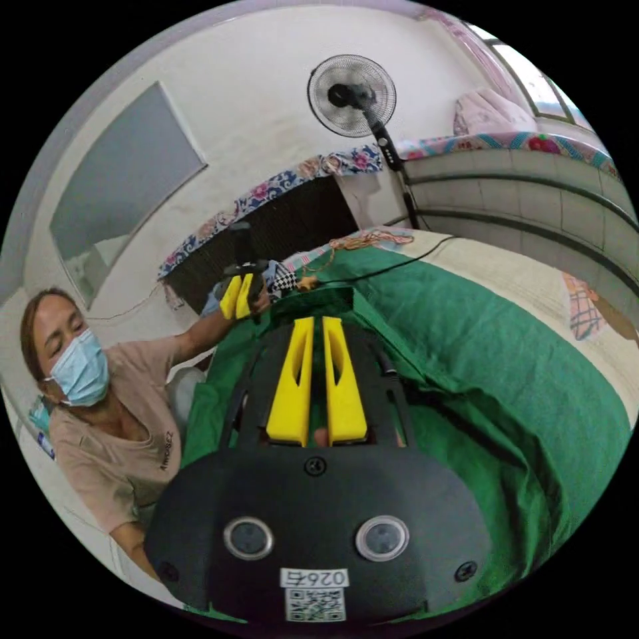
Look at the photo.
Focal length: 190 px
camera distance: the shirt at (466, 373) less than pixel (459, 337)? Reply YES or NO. YES
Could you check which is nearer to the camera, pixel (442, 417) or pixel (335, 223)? Pixel (442, 417)
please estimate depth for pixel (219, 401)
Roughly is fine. 17 in
